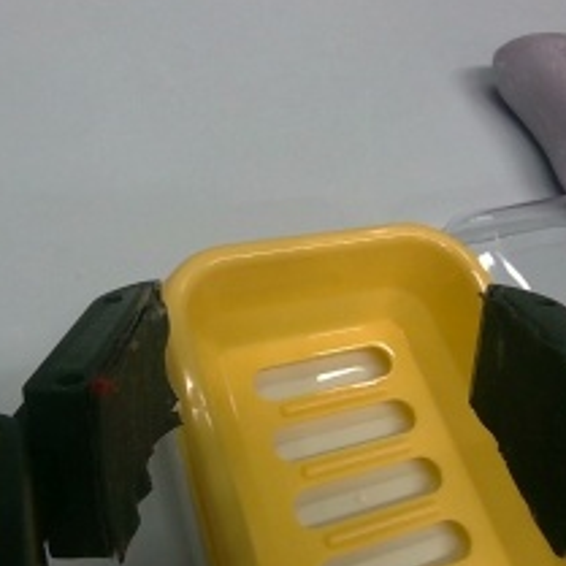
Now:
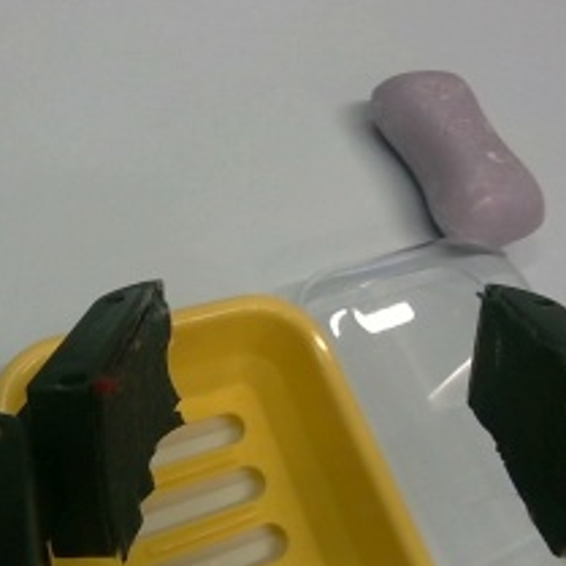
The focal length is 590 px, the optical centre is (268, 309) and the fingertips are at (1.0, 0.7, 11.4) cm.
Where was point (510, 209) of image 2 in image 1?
out of view
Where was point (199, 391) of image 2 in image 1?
[336, 324]
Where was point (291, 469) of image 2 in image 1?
[442, 406]
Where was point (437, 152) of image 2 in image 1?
out of view
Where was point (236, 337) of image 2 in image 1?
[380, 269]
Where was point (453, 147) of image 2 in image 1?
out of view
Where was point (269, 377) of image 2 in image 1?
[416, 313]
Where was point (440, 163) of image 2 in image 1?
out of view
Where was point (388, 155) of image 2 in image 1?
[508, 118]
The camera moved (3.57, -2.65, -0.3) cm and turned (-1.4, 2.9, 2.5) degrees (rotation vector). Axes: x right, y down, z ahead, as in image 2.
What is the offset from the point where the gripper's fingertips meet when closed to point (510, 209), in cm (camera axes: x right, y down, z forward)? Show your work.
Same point in image 1: out of view, so can't triangulate
Depth by eye: about 23.5 cm
Right of the camera = (x - centre x) * depth / focal length = (510 - 268) * 23.5 / 590 = 9.6 cm
Down from the camera = (y - centre y) * depth / focal length = (209 - 309) * 23.5 / 590 = -4.0 cm
Offset = (right, down, depth) - fingertips = (9.6, -4.0, 23.5) - (1.0, 0.7, 11.4) = (8.6, -4.7, 12.1) cm
If I closed now, would that point be between the fingertips? no
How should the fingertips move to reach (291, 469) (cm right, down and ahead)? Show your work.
Same point in image 1: (442, 406)
Lens distortion: small
Without the rotation = (442, 406) rotated by (1.4, -2.9, -2.5) degrees = (413, 383)
Shift in x = 413 - 291 = 122 px
Pixels from centre = 413 - 268 = 145 px
Depth = (focal length * move right - pixels from centre * move ahead) / shift = (590 * 3.57 - 145 * (-0.3)) / 122 = (2106.3 - (-43.5)) / 122 = 2149.8 / 122 = 17.6 cm
Right of the camera = (x - centre x) * depth / focal length = (291 - 268) * 17.6 / 590 = 0.7 cm
Down from the camera = (y - centre y) * depth / focal length = (469 - 309) * 17.6 / 590 = 4.8 cm
Offset = (right, down, depth) - fingertips = (0.7, 4.8, 17.6) - (1.0, 0.7, 11.4) = (-0.3, 4.1, 6.2) cm
If I closed now, would that point be between the fingertips? no
